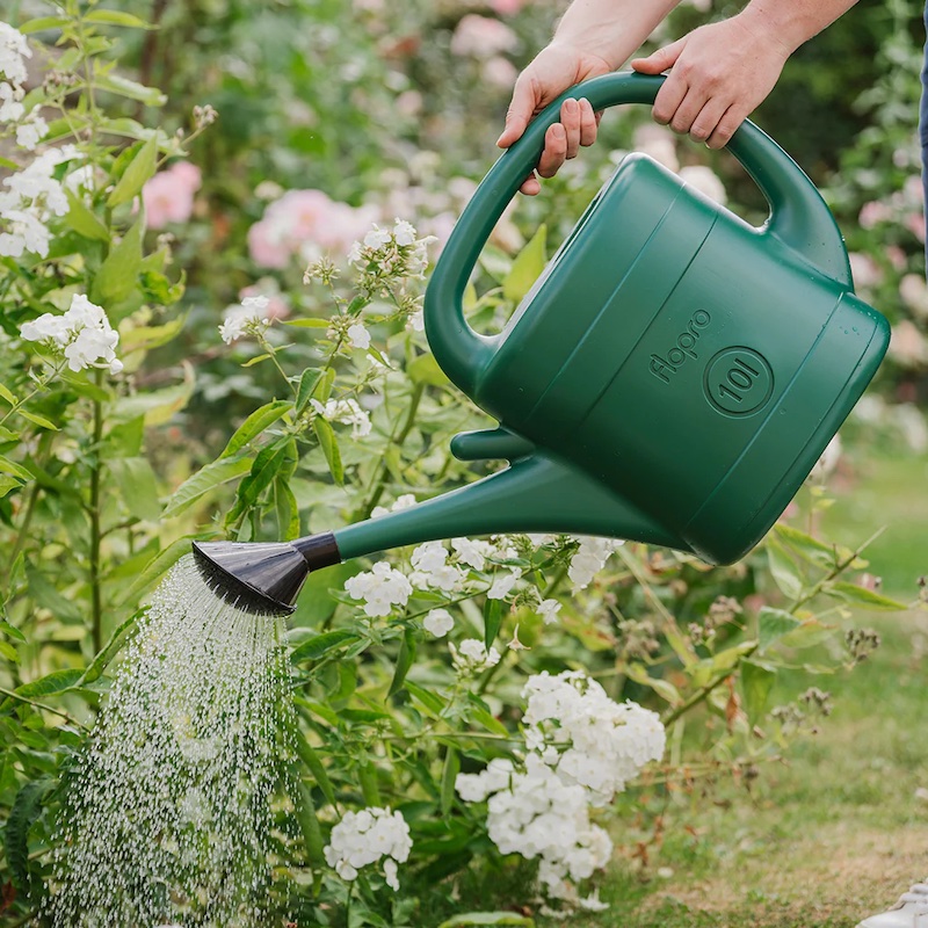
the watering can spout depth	162 cm.
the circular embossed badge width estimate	5 cm.
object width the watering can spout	8 cm.
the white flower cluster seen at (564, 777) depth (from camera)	188 cm.
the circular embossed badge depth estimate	158 cm.
